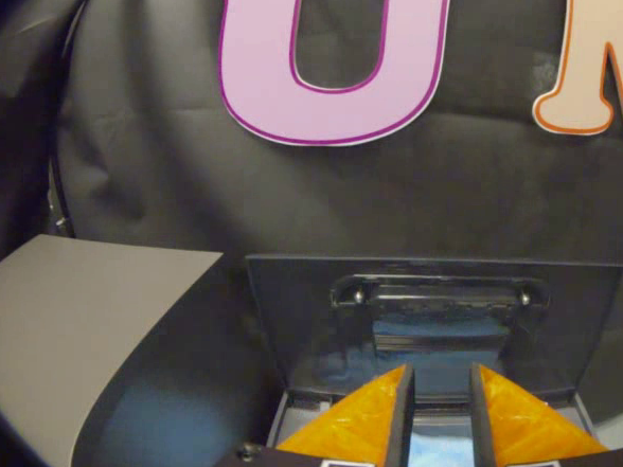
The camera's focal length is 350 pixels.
[request] depth of the raised lid near (433, 320)
[reply] 29.7 cm
[request] Depth reading at the spot at (612, 441)?
[reply] 64.9 cm
[request] Work out how far the spot at (206, 120) is from the camera's viewpoint.
[reply] 42.0 cm
[request] How much deeper does the spot at (345, 143) sit in the image than the spot at (362, 285)?
[reply] 8.0 cm
[request] Give me the depth of the spot at (298, 85).
[reply] 36.8 cm
